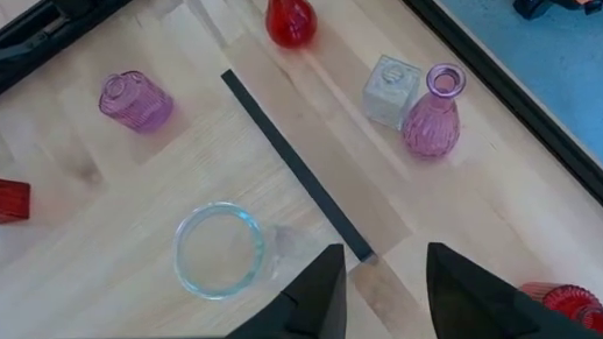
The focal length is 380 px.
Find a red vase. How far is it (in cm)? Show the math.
Location: (290, 14)
Edge pixels: (265, 20), (316, 20)
Apparent size = 316 - 265 = 51 px
Real size ≈ 6.6 cm
Distance = focal length · real size / apparent size = 380 · 6.6 / 51 = 49.2 cm
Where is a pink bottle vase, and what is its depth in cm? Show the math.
Location: (432, 120)
Edge pixels: (418, 102), (459, 122)
Apparent size = √((459 - 418)² + (122 - 102)²) = 46 px
Real size ≈ 4.9 cm
Distance = focal length · real size / apparent size = 380 · 4.9 / 46 = 40.5 cm
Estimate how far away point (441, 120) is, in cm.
39.9
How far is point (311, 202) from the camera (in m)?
0.334
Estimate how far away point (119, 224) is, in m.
0.349
